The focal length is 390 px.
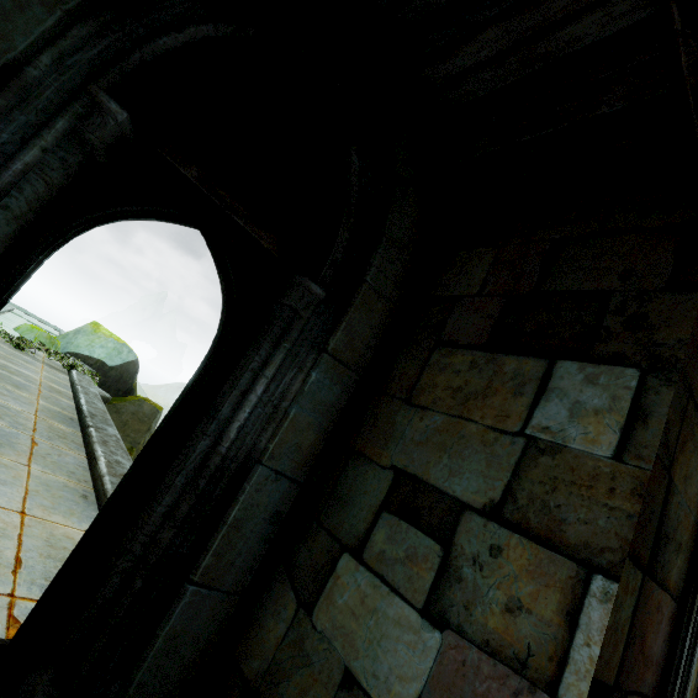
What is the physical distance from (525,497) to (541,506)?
0.08m

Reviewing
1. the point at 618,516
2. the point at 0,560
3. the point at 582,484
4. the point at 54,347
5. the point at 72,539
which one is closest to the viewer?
the point at 618,516

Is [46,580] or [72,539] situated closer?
[46,580]

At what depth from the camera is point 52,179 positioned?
1.71 meters

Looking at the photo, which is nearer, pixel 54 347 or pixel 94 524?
pixel 94 524

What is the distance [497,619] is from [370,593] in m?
0.67

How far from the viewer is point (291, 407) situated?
236 centimetres

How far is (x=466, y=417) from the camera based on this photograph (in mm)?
2263

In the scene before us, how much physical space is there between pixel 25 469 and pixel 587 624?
5668 millimetres

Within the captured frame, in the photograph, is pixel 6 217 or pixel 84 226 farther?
pixel 84 226

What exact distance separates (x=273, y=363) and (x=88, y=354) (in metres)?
17.8

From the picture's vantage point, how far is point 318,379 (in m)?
2.44

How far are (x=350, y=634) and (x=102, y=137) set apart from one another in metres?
2.65

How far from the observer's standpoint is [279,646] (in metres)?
2.26

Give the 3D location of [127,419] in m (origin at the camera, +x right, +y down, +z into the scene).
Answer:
(-9.14, 2.92, 16.42)

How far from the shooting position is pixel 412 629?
184cm

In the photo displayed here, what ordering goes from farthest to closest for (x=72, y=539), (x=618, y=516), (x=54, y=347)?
(x=54, y=347) → (x=72, y=539) → (x=618, y=516)

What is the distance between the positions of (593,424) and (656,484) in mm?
306

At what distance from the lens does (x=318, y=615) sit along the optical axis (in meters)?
2.20

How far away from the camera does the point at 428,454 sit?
7.54ft

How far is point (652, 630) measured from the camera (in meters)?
1.78

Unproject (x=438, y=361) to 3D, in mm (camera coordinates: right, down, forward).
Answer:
(600, 85, 2642)

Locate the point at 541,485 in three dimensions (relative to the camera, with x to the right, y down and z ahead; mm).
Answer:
(876, 617, 1809)
